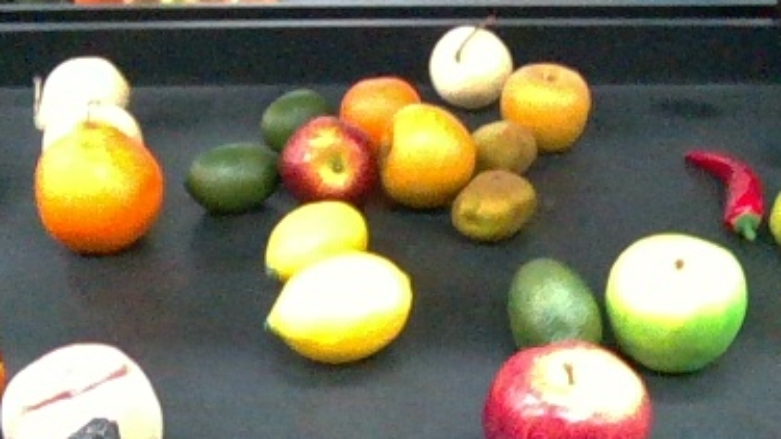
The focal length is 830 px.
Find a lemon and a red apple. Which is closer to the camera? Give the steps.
Lemon: pixel (338, 306), depth ≈ 51.5 cm
Red apple: pixel (567, 419), depth ≈ 39.2 cm
Depths: 39.2 < 51.5
Closer: red apple
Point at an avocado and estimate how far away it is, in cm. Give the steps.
Position in the image: (555, 302)
Endpoints: (506, 305), (595, 298)
Size in pixels = √((595 − 506)² + (305 − 298)²) = 89 px
True size ≈ 5.7 cm
Depth = focal length × true size ÷ size in pixels = 830 × 5.7 ÷ 89 = 53.2 cm
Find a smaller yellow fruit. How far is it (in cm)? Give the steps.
Position in the image: (315, 238)
Endpoints: (265, 255), (363, 216)
Size in pixels = √((363 − 265)² + (255 − 216)²) = 105 px
True size ≈ 8.1 cm
Depth = focal length × true size ÷ size in pixels = 830 × 8.1 ÷ 105 = 64.0 cm
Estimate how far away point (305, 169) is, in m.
0.700
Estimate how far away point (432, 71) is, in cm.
94.2
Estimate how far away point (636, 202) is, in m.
0.733
